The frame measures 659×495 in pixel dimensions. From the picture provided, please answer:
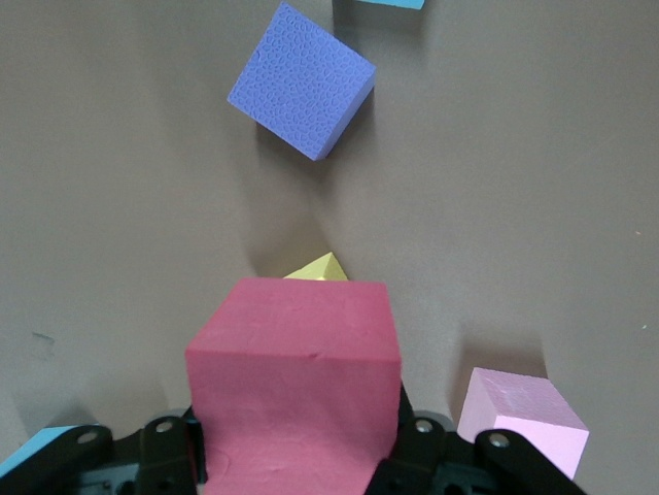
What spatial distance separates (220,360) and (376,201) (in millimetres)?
201

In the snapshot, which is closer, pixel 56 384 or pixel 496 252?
pixel 496 252

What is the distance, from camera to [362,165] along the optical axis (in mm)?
284

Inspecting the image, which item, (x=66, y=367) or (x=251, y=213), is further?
(x=66, y=367)

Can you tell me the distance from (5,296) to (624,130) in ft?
1.61

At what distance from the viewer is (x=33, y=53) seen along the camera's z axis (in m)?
0.28

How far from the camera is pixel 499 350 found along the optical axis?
309mm

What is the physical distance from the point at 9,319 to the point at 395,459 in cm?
38.4

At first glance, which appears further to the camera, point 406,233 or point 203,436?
point 406,233

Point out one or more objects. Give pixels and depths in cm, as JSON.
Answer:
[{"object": "red cube", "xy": [295, 386], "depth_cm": 11.2}]

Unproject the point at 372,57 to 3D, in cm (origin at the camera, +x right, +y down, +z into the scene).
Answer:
(2.7, -13.1, 26.7)

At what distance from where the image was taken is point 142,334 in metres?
0.33

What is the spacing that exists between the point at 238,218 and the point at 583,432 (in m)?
0.28

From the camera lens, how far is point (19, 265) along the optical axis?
327 mm

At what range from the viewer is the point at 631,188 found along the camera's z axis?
27.2 cm

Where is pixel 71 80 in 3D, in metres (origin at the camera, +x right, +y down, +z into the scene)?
(-0.190, -0.124, 0.288)

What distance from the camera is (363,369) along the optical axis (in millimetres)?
109

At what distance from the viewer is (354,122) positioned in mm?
278
